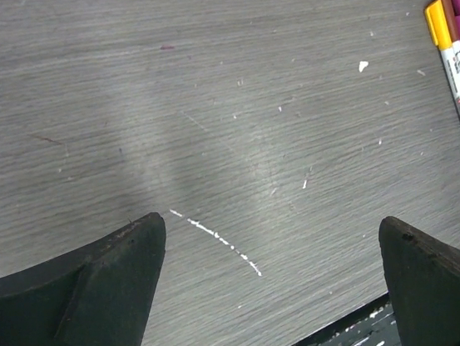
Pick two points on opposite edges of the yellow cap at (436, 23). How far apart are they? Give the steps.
True size ≈ 3.9 cm
Opposite edges: (432, 3), (443, 49)
Apparent size = √((443 − 432)² + (49 − 3)²) = 47 px
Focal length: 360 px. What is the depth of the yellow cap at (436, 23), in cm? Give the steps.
Depth = focal length × true size / apparent size = 360 × 3.9 / 47 = 29.9 cm
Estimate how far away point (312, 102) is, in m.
0.266
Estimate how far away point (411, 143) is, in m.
0.313
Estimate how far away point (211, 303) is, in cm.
24.0
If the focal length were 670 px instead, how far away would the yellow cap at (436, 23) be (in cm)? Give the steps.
Depth = focal length × true size / apparent size = 670 × 3.9 / 47 = 55.6 cm
